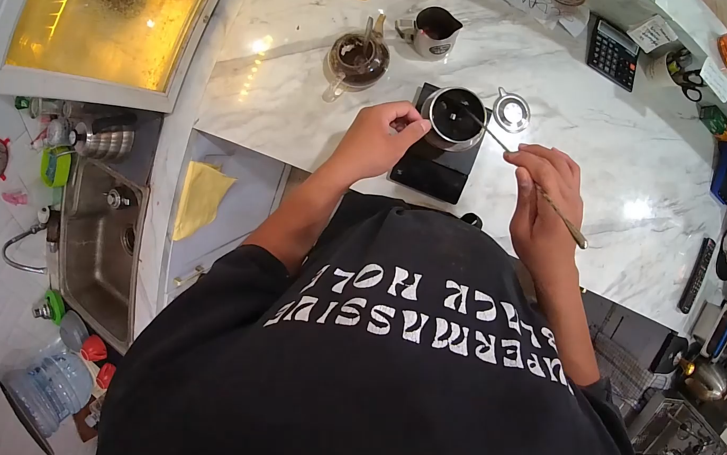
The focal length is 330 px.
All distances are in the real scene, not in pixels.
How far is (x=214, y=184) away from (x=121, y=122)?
0.287 meters

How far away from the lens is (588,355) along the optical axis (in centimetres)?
30.4

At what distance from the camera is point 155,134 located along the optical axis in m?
0.593

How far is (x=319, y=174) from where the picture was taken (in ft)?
1.249

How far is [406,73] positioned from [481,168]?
0.717 ft

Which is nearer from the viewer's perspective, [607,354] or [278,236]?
[278,236]

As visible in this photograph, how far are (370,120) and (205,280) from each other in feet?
0.868

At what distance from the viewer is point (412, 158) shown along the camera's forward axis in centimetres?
55.1

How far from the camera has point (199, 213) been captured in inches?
28.68

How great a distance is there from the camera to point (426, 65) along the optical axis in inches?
21.14

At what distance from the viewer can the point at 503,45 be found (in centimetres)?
50.7

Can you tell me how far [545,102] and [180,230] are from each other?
2.771 ft

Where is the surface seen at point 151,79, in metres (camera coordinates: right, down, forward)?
(-0.408, -0.283, 0.481)

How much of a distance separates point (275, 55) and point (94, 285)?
3.390 feet

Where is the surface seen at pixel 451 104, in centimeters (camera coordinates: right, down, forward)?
(12.2, -16.9, 41.7)

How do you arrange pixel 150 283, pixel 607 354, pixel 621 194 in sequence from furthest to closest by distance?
pixel 607 354
pixel 150 283
pixel 621 194

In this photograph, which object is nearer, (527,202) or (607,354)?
(527,202)

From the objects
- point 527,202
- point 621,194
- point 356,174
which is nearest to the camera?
point 527,202

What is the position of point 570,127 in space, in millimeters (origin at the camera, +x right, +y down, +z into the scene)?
(403, -191, 518)

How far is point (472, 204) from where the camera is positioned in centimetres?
56.2

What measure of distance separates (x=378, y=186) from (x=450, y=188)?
0.130 meters

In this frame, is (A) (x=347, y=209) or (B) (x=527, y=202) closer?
(B) (x=527, y=202)

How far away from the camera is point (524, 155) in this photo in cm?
27.3
